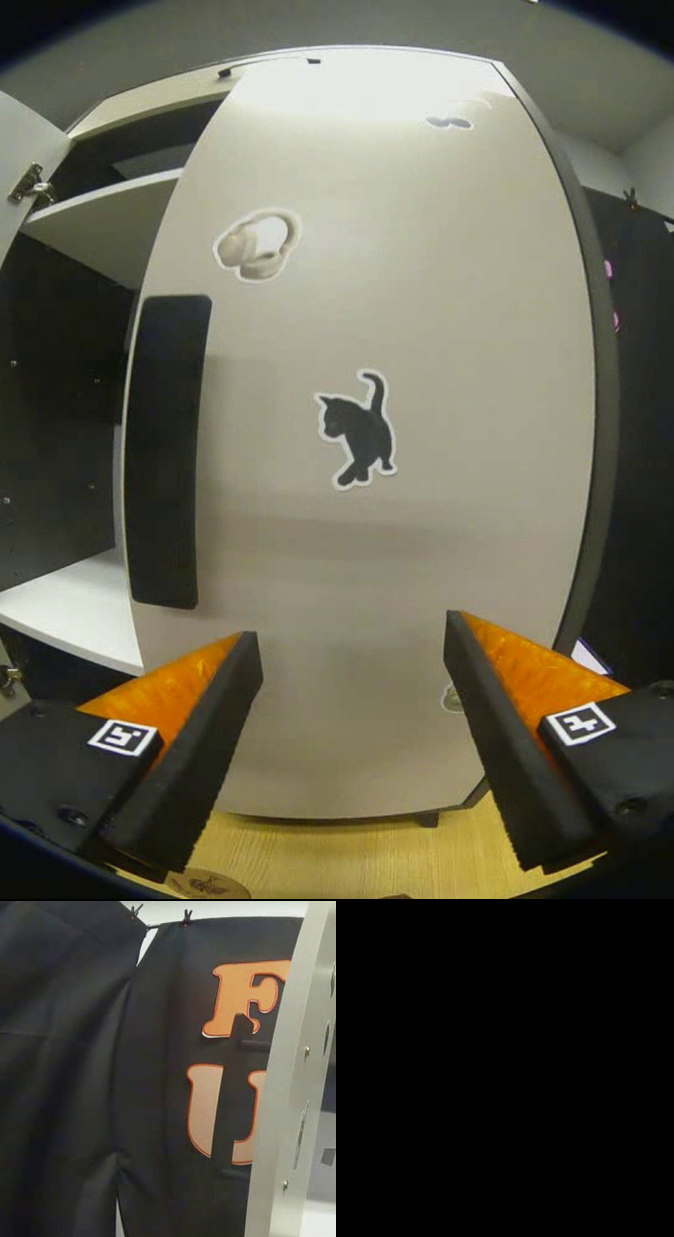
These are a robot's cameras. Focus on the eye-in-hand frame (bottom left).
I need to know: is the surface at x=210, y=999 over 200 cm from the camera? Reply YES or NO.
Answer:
NO
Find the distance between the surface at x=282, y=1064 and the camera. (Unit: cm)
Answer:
Around 15.8 cm.
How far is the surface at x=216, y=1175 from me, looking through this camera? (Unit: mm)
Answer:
It's 878 mm away.
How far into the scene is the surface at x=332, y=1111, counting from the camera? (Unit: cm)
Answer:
58.9 cm, roughly.
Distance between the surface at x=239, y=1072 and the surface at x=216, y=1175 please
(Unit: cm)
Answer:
36.1 cm
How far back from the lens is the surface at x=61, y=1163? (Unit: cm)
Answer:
87.3 cm.
